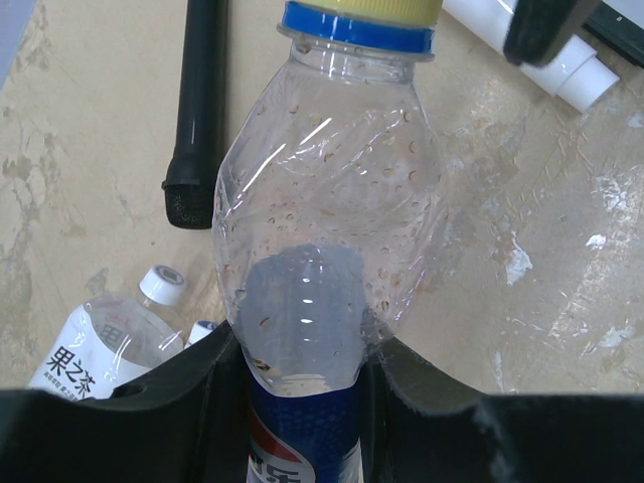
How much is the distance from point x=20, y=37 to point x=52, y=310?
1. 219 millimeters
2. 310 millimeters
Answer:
2
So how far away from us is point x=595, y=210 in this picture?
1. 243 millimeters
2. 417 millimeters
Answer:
1
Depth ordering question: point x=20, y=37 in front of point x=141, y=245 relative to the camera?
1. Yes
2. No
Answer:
2
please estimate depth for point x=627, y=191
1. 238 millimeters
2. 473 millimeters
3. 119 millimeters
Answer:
1
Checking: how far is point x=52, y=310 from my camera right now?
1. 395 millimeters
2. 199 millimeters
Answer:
1
